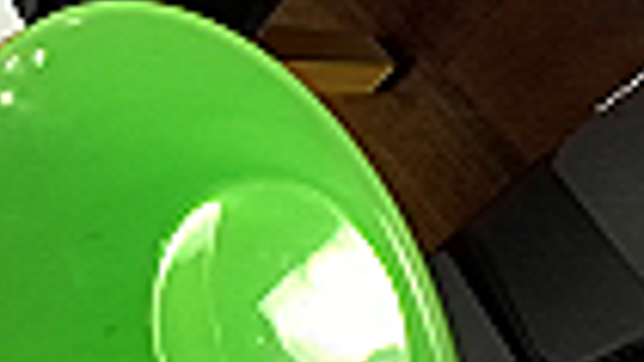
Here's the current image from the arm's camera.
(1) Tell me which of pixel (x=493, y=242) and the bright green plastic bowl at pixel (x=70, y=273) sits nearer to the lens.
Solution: bright green plastic bowl at pixel (x=70, y=273)
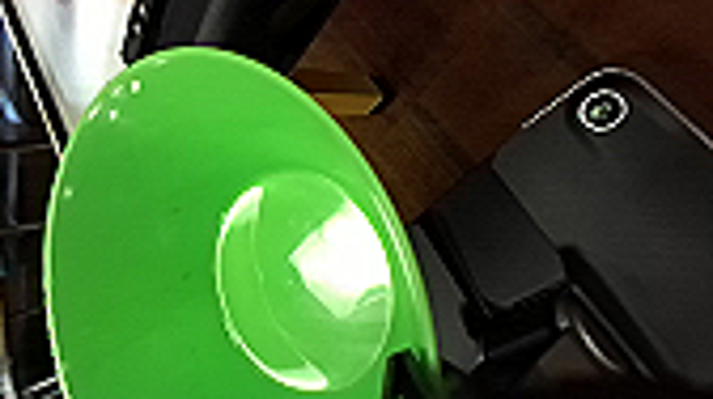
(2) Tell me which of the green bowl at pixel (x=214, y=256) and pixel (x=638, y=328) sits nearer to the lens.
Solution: green bowl at pixel (x=214, y=256)
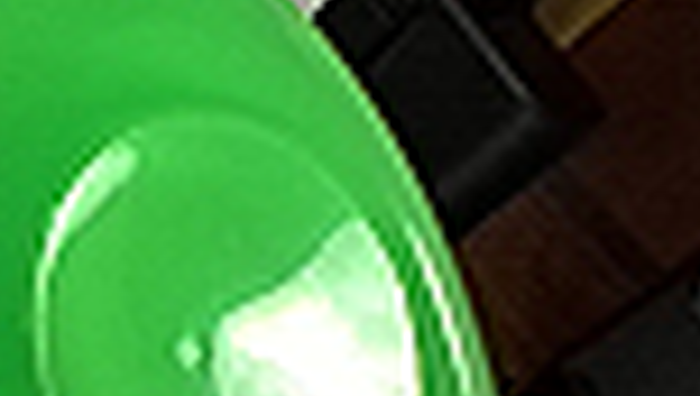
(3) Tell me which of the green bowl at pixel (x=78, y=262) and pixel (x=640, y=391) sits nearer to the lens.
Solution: green bowl at pixel (x=78, y=262)
